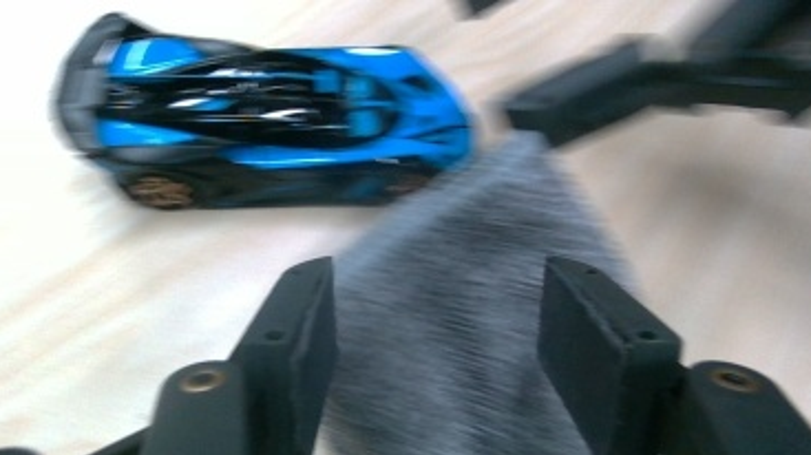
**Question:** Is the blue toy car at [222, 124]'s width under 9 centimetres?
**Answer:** yep

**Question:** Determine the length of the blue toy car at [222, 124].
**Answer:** 14.3 centimetres

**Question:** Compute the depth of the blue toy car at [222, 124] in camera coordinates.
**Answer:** 16.3 centimetres

